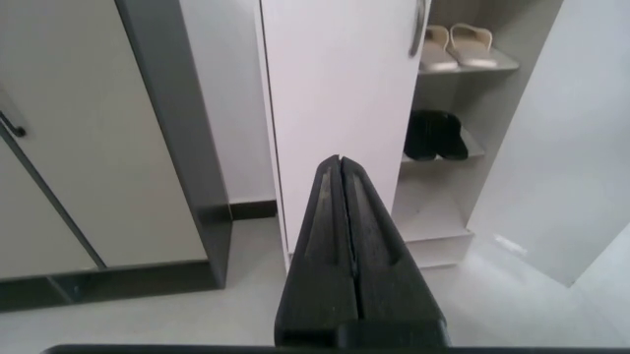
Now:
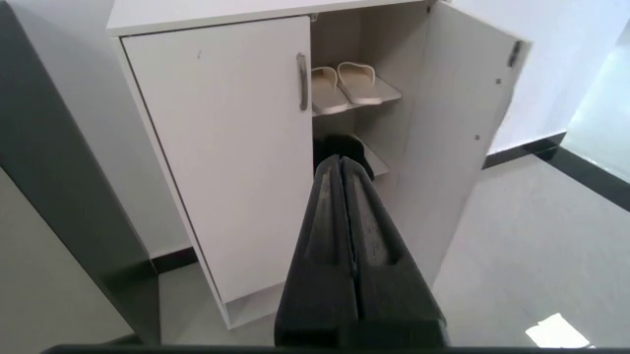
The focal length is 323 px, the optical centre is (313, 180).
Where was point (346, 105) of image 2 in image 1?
[456, 66]
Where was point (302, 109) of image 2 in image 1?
[411, 55]
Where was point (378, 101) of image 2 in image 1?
[494, 65]
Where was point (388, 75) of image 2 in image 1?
[506, 44]
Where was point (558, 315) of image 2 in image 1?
out of view
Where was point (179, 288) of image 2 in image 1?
[248, 237]
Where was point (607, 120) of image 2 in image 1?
out of view
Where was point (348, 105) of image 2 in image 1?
[457, 67]
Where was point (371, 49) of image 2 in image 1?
[490, 16]
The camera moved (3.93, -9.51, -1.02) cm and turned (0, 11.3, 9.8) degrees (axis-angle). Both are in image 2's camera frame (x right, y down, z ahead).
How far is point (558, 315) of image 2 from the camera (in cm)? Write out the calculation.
Same point in image 1: out of view, so can't triangulate
Depth ≈ 89.3 cm
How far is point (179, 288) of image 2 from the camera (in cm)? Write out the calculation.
Same point in image 1: (248, 237)
Lens distortion: small
With the camera's turn undone = (248, 237) rotated by (0, -11.3, -9.8) degrees = (190, 257)
Parallax in y = 257 − 288 = -31 px
Pixels from centre = 257 − 180 = 77 px
Depth = (focal length × move down − pixels from centre × move ahead) / parallax = (323 × (-9.51) − 77 × (-1.02)) / (-31) = (-3071.73 − (-78.54)) / (-31) = -2993.19 / (-31) = 96.6 cm
